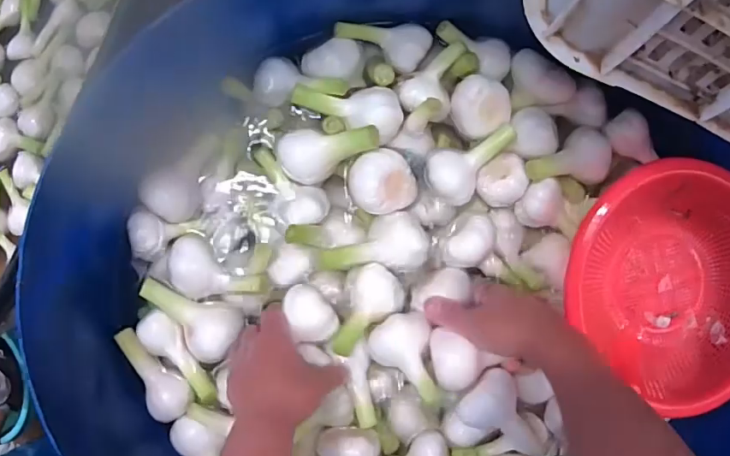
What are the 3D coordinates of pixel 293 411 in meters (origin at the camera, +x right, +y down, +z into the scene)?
(-0.049, 0.127, 0.347)

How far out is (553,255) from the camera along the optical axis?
489mm

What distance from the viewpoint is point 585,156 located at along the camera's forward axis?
475mm

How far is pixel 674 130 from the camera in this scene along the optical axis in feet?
1.473

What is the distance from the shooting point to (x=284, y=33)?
48.1 centimetres

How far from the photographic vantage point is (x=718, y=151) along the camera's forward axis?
0.408 m

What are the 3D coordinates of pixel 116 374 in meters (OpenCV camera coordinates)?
(-0.238, 0.138, 0.451)

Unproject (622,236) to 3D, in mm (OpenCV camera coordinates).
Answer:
(247, 3, 463)

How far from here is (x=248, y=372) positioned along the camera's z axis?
39.1 cm

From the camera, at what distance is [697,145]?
430 millimetres

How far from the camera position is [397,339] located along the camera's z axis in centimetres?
44.5

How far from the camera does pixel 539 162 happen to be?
47.3 centimetres

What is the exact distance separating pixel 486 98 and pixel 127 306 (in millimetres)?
388
